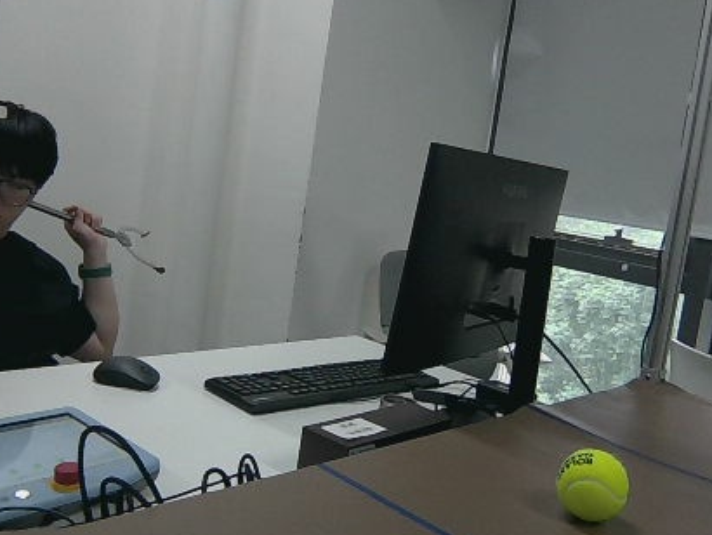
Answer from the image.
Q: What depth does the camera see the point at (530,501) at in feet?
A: ~2.7 feet
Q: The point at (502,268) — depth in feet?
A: ~4.2 feet
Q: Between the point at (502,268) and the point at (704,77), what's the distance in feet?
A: ~1.5 feet
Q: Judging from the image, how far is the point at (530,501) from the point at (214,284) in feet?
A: ~6.5 feet
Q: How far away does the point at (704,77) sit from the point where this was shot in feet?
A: ~4.3 feet
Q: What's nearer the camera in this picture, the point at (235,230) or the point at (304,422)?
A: The point at (304,422)
